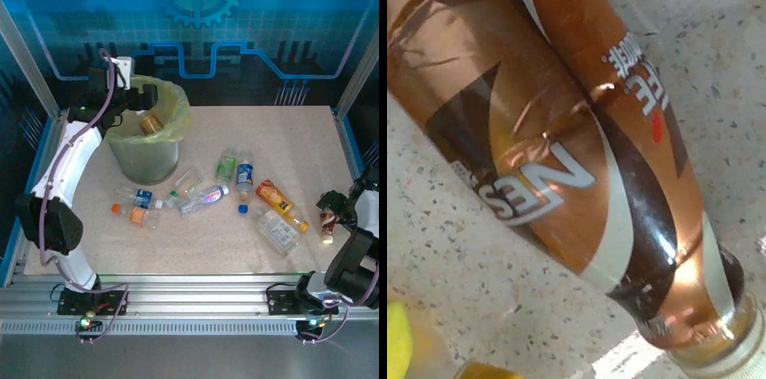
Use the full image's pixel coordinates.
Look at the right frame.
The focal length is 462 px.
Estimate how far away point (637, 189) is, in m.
0.109
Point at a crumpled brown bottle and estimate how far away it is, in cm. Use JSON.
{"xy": [522, 100], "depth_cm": 9.6}
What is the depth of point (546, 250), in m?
0.118
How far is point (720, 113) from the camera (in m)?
0.150
